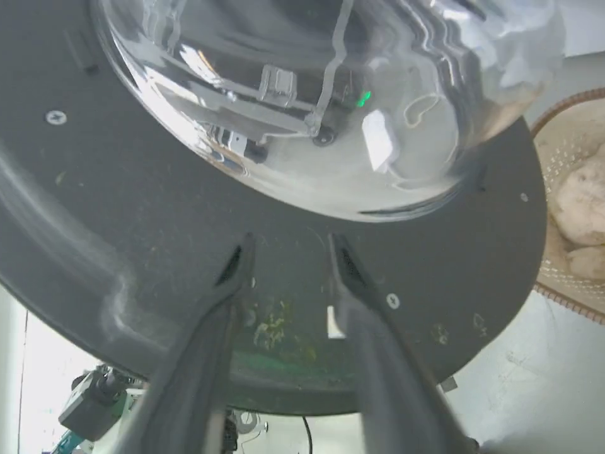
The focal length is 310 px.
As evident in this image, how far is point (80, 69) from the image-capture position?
0.138 metres

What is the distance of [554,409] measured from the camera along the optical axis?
0.455 m

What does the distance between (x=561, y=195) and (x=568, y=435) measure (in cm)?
33.4

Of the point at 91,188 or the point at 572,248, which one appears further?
the point at 572,248

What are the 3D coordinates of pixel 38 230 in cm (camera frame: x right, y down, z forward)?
(-10.3, 0.1, 11.3)

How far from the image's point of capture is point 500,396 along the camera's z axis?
538mm

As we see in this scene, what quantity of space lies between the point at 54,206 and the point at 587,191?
1.599ft

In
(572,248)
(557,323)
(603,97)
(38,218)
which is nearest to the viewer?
(38,218)

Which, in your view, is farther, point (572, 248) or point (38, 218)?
point (572, 248)

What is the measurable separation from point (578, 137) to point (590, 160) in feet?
0.175

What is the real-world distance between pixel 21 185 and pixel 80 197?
22 millimetres

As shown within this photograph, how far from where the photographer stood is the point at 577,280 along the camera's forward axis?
374mm

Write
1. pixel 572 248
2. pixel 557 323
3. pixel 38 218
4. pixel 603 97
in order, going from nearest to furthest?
pixel 38 218
pixel 603 97
pixel 572 248
pixel 557 323

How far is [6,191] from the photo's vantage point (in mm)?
112

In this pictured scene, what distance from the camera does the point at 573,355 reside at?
45.0 cm

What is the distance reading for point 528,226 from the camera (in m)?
0.237

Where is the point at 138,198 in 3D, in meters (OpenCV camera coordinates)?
(-0.072, -0.013, 0.132)

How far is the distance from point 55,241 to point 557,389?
24.58 inches

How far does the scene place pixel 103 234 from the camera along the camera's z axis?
12.1 centimetres

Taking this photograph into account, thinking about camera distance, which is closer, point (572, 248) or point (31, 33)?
point (31, 33)

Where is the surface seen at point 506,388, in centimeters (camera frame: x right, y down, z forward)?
(34.0, 26.9, 52.8)

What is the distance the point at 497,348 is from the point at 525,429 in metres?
0.124

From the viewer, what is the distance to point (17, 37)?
4.96 inches
